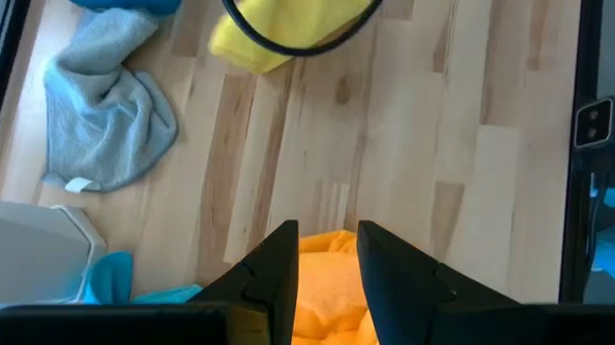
If I'm looking through this camera, how far away is the spot at <171, 195>? 40.9 centimeters
Give the depth of the crumpled orange towel located at <325, 288> relative to the camera. 31.8 centimeters
what is distance of the spot at <448, 58> to the camera 39.0 centimeters
Which is the far one, the spot at <42, 11> or the spot at <316, 182>? the spot at <42, 11>
Depth-wise, which is further back, the spot at <188, 26> or the spot at <466, 256>? the spot at <188, 26>
What depth would a depth sensor at the camera report for the spot at <524, 157>? 36.4 centimeters
